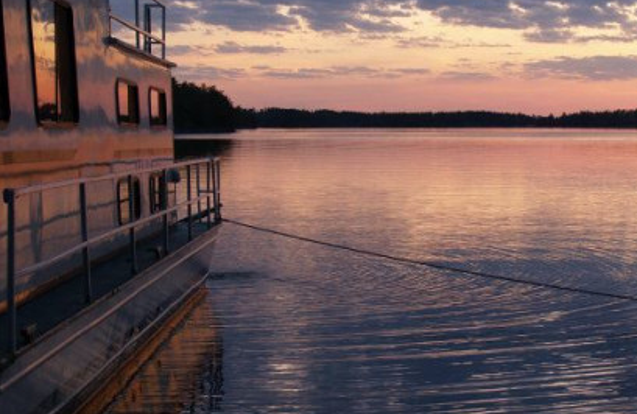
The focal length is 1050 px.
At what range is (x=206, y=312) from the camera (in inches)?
499

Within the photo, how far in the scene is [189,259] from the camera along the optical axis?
483 inches

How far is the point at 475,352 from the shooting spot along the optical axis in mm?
9931

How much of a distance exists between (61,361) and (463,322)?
5.63 meters

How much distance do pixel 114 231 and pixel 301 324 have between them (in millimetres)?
4282

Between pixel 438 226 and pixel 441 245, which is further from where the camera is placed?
pixel 438 226

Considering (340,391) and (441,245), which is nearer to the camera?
(340,391)

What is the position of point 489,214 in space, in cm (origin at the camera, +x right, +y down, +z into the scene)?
(413, 17, 2524)

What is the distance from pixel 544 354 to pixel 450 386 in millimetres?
1596

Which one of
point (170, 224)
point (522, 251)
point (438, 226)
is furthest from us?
point (438, 226)

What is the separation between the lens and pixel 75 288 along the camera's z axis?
8.27 metres

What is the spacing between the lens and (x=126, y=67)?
453 inches

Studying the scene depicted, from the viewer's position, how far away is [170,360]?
32.8 ft

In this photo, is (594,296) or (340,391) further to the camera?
(594,296)

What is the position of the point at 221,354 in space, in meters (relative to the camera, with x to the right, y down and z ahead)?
(-0.92, 1.41, 10.18)

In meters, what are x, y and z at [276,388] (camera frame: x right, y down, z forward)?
(-0.34, 1.49, 8.69)

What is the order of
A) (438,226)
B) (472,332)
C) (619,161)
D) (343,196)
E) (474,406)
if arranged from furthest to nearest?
(619,161) → (343,196) → (438,226) → (472,332) → (474,406)

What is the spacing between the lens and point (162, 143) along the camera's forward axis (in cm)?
1353

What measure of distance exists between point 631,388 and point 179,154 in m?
63.9

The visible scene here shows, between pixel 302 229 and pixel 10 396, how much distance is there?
1658cm

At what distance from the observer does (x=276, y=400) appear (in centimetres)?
826

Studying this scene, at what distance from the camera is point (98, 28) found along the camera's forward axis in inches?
403

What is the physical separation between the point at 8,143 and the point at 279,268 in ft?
30.2
